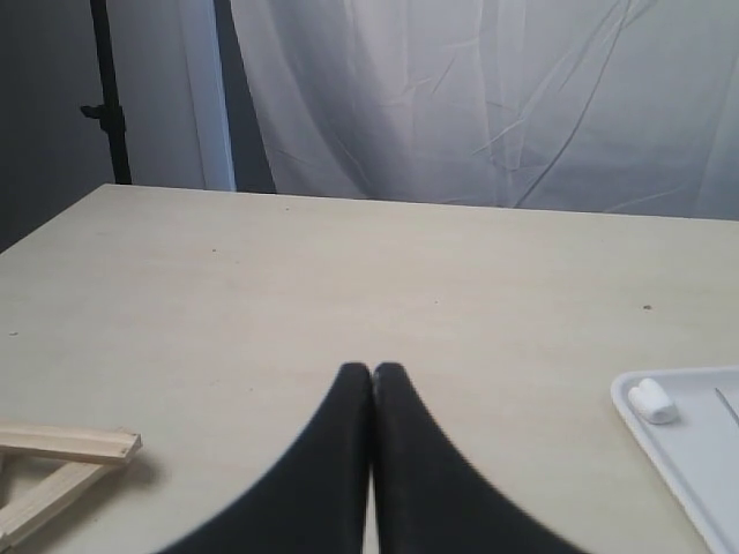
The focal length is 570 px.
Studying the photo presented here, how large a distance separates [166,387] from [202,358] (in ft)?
0.121

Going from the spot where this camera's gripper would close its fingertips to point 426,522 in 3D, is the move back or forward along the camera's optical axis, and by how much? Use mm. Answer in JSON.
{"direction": "back", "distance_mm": 56}

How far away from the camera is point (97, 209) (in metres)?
0.685

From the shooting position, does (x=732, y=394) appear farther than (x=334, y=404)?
Yes

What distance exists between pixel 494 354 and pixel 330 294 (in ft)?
0.517

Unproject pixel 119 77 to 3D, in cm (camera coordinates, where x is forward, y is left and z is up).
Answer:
(90.8, 39.3, 27.5)

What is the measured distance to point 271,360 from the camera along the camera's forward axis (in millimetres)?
434

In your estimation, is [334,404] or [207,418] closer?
[334,404]

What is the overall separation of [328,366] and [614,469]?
20.2 cm

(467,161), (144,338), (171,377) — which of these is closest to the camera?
(171,377)

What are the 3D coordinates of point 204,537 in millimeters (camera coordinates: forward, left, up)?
(60, 17, -30)

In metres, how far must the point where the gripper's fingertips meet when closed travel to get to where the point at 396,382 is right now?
0.017

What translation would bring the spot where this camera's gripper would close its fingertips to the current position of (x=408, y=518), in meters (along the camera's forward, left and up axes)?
(-0.055, -0.003, 0.001)

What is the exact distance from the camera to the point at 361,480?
76 mm

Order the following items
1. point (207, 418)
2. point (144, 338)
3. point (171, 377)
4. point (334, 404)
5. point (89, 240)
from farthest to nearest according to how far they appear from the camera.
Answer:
point (89, 240) > point (144, 338) > point (171, 377) > point (207, 418) > point (334, 404)

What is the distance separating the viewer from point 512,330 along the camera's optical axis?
472 millimetres

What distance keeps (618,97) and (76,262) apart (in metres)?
0.683

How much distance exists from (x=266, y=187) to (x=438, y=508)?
1.042 m

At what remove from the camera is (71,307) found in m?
0.497

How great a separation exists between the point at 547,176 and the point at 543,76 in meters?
0.139

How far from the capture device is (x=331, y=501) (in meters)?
0.068

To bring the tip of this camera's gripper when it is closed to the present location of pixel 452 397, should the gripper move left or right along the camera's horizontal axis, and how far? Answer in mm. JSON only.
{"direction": "right", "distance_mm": 58}

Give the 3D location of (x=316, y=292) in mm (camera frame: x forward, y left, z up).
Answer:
(522, 47, -38)

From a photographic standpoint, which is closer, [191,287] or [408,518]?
[408,518]

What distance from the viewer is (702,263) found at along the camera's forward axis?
0.577 m

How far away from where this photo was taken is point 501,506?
0.069 m

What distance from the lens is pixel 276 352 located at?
443mm
